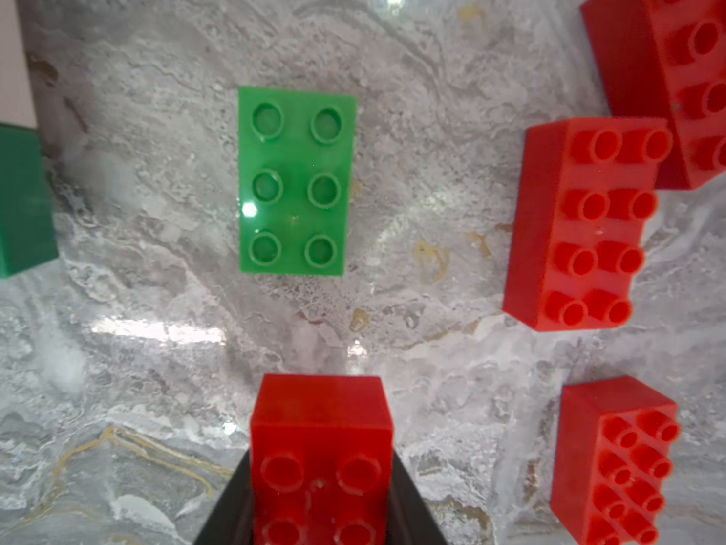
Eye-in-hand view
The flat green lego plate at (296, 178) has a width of 0.031 m.
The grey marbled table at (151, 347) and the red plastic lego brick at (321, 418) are 0.080 m apart.
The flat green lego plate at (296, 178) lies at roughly 0.092 m from the camera.
